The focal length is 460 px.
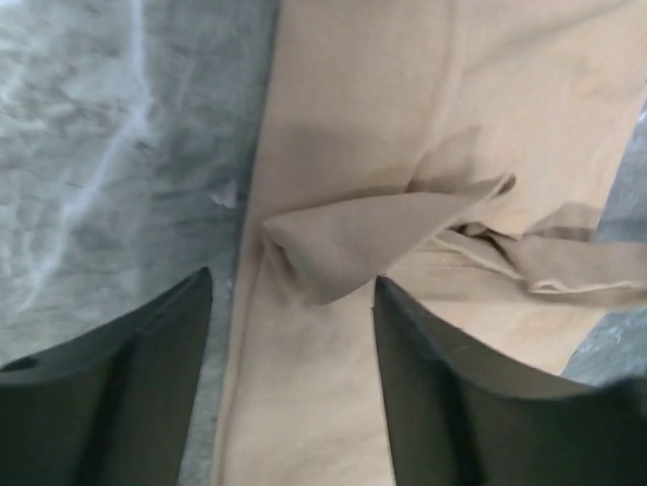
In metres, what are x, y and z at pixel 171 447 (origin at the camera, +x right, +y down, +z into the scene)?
(-0.037, 0.050, 0.112)

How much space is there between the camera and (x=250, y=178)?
0.175 meters

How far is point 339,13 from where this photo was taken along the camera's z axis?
16.4cm

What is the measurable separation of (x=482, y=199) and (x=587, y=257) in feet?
0.258

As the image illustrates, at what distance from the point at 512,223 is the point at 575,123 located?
66mm

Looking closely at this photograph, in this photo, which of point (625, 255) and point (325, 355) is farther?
point (625, 255)

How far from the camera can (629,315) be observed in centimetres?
37.9

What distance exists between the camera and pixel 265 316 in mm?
188

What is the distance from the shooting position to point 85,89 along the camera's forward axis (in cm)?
13.7

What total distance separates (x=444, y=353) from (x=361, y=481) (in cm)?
21.1

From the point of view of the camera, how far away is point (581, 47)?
215mm

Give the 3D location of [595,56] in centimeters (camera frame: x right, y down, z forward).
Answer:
(13.2, -9.1, 22.2)

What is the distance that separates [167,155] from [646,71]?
258mm

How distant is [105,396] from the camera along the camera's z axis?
7.6 centimetres

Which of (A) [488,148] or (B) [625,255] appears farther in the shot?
(B) [625,255]

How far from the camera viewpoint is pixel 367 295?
20.2 centimetres

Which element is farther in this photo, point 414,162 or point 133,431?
point 414,162

